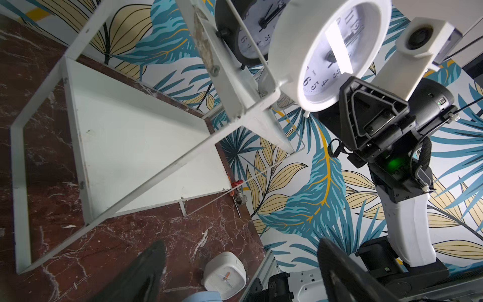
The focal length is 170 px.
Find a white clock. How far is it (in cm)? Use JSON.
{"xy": [316, 35], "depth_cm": 10.9}
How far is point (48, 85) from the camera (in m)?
0.233
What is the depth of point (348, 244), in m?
0.686
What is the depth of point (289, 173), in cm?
80.1
